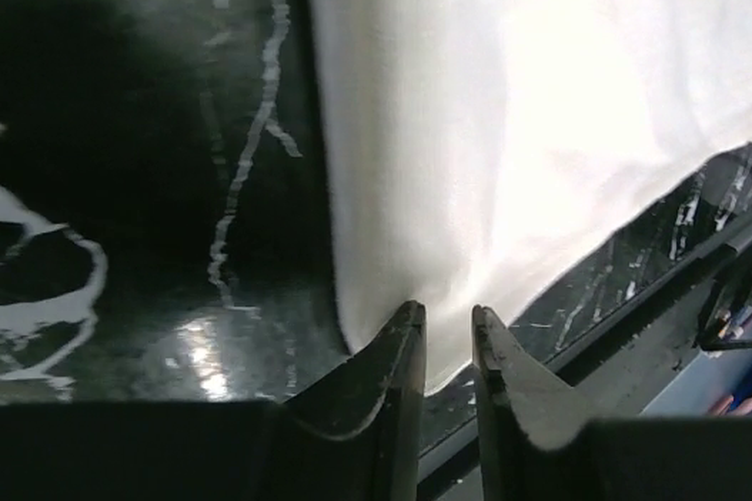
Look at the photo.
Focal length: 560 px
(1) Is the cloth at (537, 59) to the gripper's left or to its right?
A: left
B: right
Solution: B
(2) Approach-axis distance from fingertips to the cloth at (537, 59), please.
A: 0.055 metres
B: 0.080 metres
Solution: A
